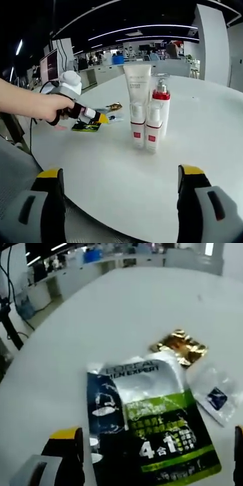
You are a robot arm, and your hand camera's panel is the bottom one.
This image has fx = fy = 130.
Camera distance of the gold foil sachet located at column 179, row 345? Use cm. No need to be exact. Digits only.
18
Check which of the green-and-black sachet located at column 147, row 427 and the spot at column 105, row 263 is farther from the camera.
spot at column 105, row 263
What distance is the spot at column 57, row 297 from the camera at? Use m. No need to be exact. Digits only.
2.73
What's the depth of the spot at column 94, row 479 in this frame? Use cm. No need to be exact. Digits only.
9
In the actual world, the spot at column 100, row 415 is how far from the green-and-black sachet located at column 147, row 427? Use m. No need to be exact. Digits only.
0.05
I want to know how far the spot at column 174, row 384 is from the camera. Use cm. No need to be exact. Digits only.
14
